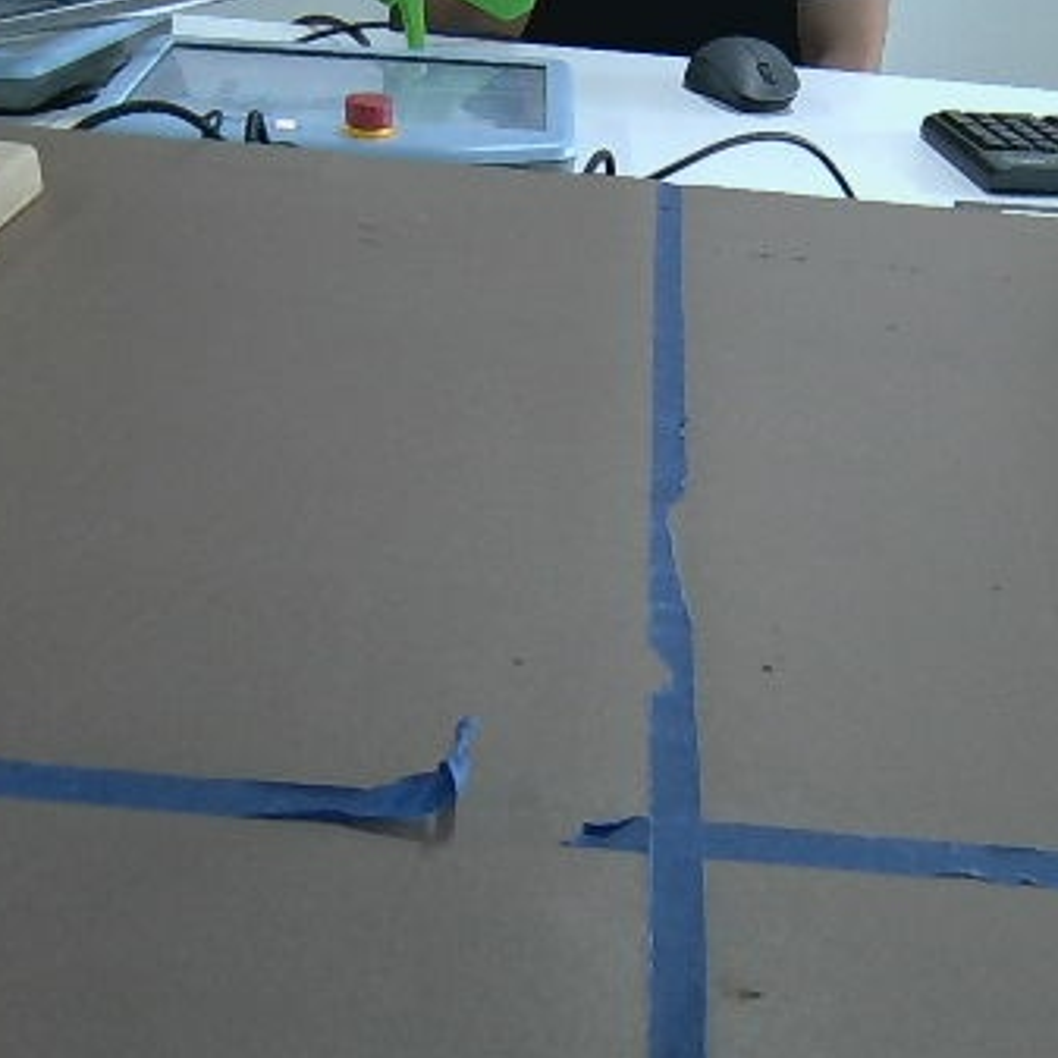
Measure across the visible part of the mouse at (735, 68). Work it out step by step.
Actual span ≈ 8.6 cm
Edge pixels: (699, 53), (797, 96)
Apparent span = √((797 - 699)² + (96 - 53)²) = 107 px
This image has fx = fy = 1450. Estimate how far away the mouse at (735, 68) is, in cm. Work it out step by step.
Depth = focal length · actual span / apparent span = 1450 · 8.6 / 107 = 116.5 cm
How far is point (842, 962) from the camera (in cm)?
25.1
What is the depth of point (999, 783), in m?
0.295
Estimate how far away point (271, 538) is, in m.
0.350
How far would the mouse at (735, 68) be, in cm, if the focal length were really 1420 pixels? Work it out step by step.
Depth = focal length · actual span / apparent span = 1420 · 8.6 / 107 = 114.1 cm
